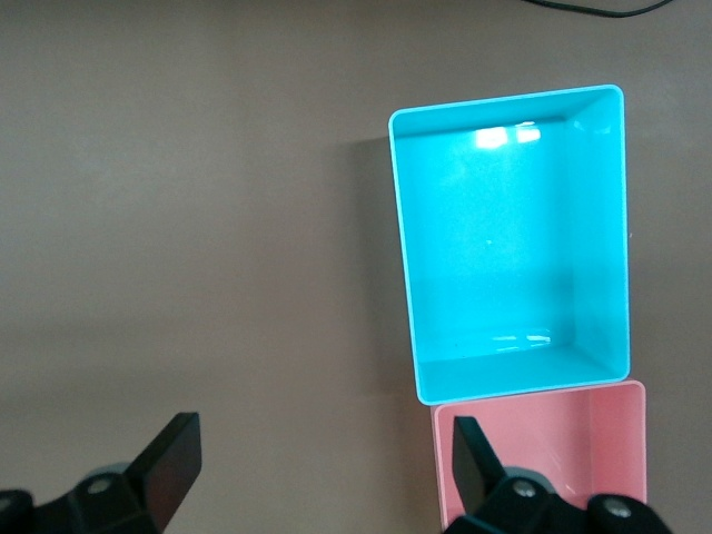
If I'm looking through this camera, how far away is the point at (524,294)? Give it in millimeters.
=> It's roughly 566 mm from the lens.
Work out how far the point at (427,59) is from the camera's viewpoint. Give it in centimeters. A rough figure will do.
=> The depth is 52 cm.
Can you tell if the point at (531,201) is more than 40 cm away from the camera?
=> Yes
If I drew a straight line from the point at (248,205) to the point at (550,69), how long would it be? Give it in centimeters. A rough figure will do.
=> About 41 cm, straight-line.
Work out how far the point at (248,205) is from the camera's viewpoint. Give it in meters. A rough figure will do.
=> It's roughly 0.54 m from the lens.
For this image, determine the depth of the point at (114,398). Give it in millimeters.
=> Depth: 580 mm.
